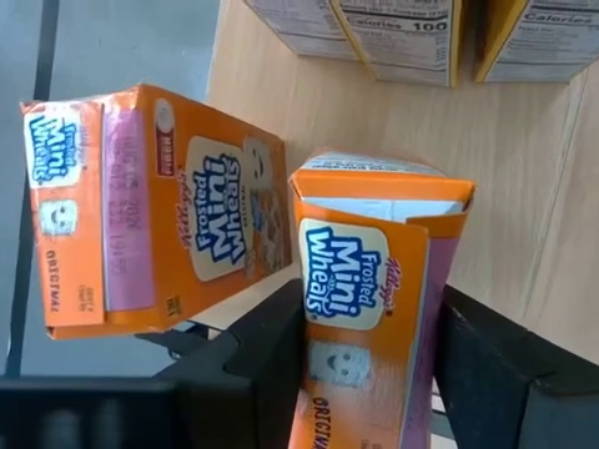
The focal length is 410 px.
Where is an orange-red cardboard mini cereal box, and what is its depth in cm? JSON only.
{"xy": [157, 175], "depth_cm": 11.6}
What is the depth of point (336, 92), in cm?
21.7
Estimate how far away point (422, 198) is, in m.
0.079
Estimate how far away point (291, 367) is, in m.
0.080
